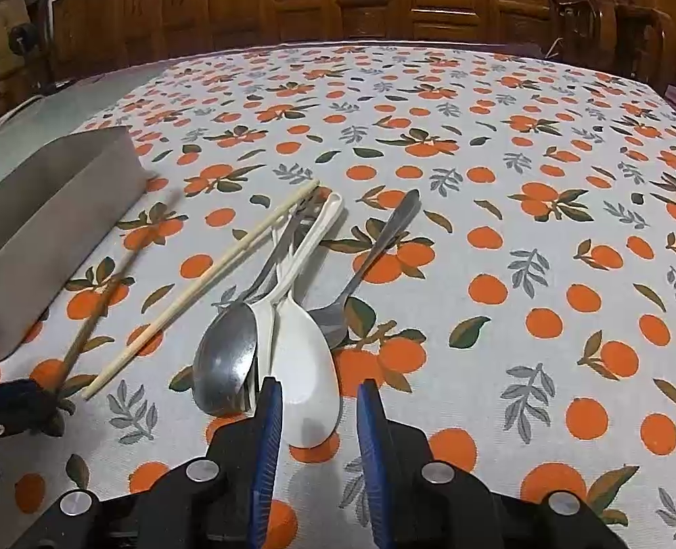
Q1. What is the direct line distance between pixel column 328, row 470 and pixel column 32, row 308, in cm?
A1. As the crow flies, pixel column 328, row 470 to pixel column 32, row 308 is 20.8 cm.

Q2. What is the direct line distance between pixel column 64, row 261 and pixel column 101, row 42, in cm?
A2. As the crow flies, pixel column 64, row 261 to pixel column 101, row 42 is 178.2 cm.

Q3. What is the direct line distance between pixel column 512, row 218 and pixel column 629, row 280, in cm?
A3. As the crow flies, pixel column 512, row 218 to pixel column 629, row 280 is 8.5 cm.

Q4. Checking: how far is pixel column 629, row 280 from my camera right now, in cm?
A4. The z-distance from the camera to pixel column 629, row 280 is 19.8 cm.

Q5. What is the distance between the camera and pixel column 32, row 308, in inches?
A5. From the lens, pixel column 32, row 308 is about 8.3 in away.

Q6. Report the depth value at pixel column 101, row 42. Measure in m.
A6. In this image, the depth of pixel column 101, row 42 is roughly 1.418 m.

